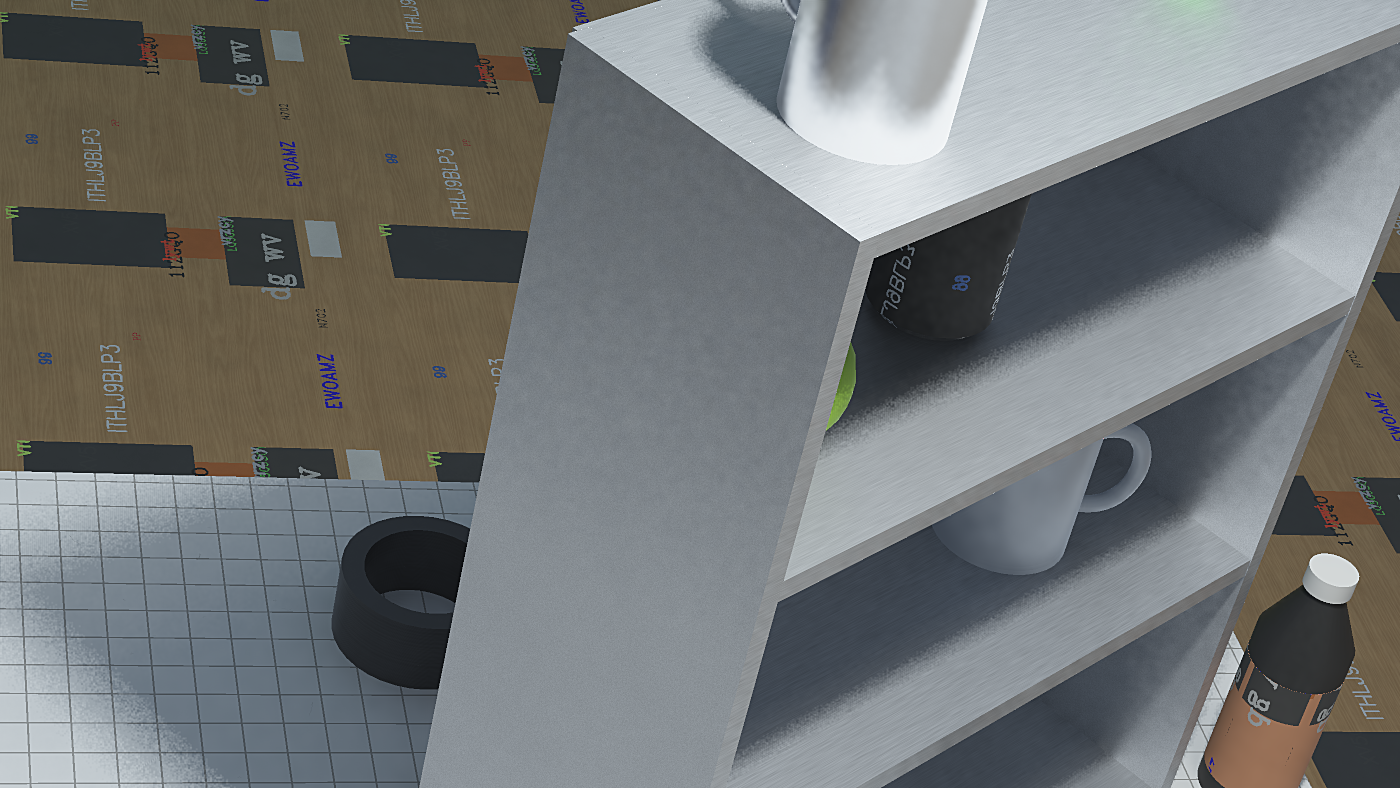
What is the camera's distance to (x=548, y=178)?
1340mm

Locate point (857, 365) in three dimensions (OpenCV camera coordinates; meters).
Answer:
(0.076, -0.014, 1.474)

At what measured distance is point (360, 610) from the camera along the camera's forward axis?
5.839 feet

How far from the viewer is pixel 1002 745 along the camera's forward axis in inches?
72.46

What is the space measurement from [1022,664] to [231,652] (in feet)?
1.580

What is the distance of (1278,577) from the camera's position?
10.194ft

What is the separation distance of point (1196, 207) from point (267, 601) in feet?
1.980

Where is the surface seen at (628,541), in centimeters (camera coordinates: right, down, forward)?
(-3.2, 6.7, 137.8)

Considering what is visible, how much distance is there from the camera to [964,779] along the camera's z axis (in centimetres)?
180.9

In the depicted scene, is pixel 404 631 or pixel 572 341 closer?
pixel 572 341

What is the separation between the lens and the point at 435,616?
177.8cm

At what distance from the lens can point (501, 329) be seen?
3186 millimetres

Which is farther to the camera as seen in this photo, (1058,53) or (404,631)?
(404,631)

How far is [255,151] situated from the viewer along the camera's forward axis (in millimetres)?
3365

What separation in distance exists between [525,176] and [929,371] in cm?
198.9

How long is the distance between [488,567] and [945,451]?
22.6cm

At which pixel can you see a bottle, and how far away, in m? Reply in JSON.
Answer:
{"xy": [1285, 684], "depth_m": 1.789}

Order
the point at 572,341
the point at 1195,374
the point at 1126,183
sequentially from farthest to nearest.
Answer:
the point at 1126,183
the point at 1195,374
the point at 572,341
